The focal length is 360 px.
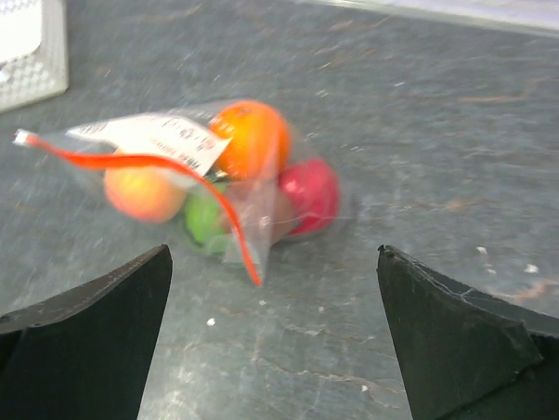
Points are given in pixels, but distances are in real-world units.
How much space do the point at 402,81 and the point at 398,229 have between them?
234 millimetres

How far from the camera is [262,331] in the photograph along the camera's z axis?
1.166 ft

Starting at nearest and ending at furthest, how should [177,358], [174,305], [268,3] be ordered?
[177,358]
[174,305]
[268,3]

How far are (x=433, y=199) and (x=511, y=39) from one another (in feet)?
1.03

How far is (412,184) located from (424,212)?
38mm

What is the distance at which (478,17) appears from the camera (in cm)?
55.8

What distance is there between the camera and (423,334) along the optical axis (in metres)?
0.10

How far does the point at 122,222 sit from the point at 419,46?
486 millimetres

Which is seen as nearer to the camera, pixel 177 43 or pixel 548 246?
pixel 548 246

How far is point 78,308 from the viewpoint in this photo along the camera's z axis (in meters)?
0.08

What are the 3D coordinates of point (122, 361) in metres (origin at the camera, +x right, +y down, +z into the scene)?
(-0.045, 0.043, 0.103)

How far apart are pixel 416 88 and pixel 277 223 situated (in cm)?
32.4

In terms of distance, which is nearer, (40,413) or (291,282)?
(40,413)

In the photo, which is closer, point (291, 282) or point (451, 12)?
point (291, 282)

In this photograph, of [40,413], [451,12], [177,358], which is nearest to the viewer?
[40,413]

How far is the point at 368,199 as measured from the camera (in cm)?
41.7

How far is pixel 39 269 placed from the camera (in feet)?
1.36

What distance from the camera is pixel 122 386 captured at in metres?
0.10

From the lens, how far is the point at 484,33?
539 millimetres

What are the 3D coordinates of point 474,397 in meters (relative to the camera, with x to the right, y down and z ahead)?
(0.042, 0.040, 0.078)

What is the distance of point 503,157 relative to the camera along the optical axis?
427 millimetres

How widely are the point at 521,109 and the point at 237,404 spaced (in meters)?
0.48

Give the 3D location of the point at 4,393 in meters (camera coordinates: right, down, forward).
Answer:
(-0.047, 0.031, 0.061)
